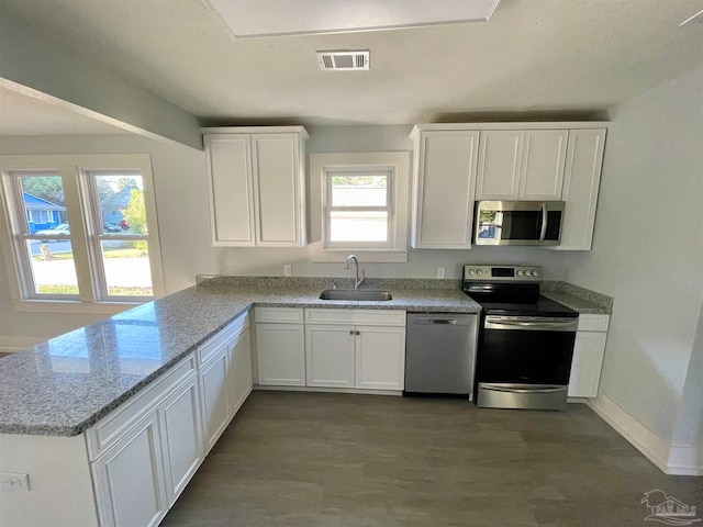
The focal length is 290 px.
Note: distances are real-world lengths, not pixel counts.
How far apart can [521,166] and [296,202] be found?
202 cm

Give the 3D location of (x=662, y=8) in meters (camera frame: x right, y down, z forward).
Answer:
(1.34, -1.10, 1.27)

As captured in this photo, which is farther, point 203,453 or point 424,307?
point 424,307

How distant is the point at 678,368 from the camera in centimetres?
184

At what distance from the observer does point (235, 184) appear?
275 cm

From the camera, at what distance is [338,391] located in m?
2.76

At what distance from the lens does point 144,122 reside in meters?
2.07

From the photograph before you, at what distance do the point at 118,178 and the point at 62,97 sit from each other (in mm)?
2003

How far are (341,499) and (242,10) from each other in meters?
2.51

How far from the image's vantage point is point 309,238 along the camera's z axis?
10.1 ft

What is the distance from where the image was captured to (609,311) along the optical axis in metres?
2.39

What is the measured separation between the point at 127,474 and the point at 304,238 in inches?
81.1

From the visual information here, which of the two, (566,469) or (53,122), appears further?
(53,122)

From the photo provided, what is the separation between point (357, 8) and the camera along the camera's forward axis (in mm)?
1231

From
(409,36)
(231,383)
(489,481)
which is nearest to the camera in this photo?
(409,36)

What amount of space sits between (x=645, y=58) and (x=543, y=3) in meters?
0.98

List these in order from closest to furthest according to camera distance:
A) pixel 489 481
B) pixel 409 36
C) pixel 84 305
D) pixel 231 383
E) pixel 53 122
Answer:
pixel 409 36 < pixel 489 481 < pixel 231 383 < pixel 53 122 < pixel 84 305

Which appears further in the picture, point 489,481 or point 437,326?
point 437,326

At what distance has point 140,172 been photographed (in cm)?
312

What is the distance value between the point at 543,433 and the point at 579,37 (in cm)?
258

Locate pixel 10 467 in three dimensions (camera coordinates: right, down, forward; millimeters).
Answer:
(-1275, 762, 1102)

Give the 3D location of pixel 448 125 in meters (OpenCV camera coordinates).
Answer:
(0.83, -1.18, 2.52)

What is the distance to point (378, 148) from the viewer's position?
2.92m
